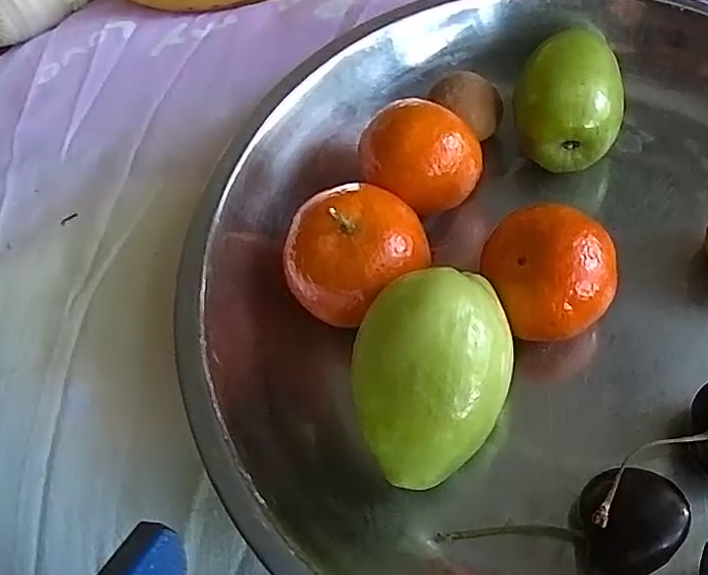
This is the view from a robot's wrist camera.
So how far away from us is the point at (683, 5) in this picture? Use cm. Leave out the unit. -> 18.6
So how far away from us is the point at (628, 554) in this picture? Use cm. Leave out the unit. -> 12.1
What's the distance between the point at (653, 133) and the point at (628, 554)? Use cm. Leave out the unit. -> 14.5
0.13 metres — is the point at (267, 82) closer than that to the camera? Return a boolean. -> False
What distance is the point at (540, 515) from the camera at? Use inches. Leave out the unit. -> 5.7
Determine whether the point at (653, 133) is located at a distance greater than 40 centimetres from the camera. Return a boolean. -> False
